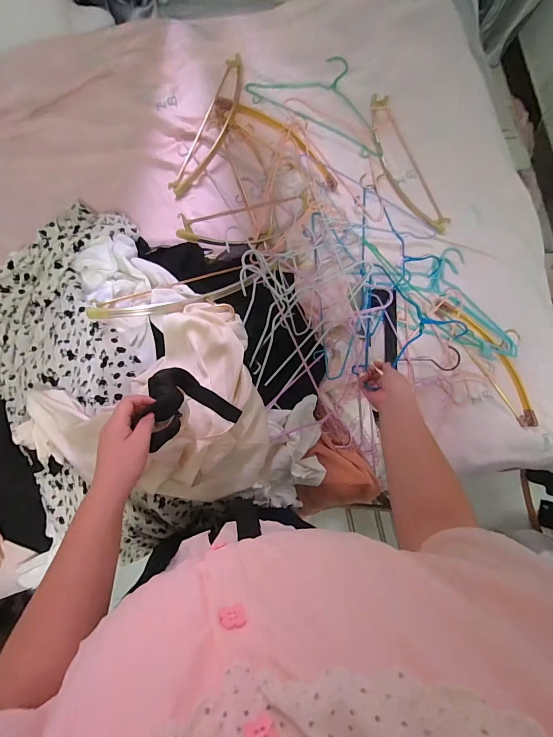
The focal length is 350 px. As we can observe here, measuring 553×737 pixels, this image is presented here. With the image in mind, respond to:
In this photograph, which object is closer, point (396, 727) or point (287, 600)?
point (396, 727)

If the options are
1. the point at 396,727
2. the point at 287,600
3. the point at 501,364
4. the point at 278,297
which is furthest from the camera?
the point at 501,364

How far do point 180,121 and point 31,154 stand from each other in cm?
37.6

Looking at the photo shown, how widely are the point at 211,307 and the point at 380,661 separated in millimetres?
573

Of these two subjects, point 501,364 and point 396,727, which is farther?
point 501,364

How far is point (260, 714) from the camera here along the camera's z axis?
0.583 feet

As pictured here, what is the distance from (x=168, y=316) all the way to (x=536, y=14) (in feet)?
5.034

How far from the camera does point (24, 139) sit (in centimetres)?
86.3

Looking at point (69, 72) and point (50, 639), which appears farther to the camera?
point (69, 72)

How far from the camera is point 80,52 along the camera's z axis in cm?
84.5

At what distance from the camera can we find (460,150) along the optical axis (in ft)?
2.861

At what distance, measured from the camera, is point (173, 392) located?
0.487 metres

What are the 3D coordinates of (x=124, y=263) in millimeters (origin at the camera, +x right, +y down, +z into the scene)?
(-308, -213, 713)

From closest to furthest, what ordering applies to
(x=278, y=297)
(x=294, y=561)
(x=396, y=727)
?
(x=396, y=727) → (x=294, y=561) → (x=278, y=297)

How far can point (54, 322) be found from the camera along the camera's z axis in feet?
2.274

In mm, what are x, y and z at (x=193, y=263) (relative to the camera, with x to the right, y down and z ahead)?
(-180, -227, 766)

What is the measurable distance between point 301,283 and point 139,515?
23.68 inches

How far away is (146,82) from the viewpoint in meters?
0.872

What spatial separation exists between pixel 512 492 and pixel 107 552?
132.7 cm

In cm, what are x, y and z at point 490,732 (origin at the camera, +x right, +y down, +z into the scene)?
(8.5, 14.5, 14.1)

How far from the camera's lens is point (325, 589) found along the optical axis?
24.0cm

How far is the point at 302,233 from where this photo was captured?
874 mm

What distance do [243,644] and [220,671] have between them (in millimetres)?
18
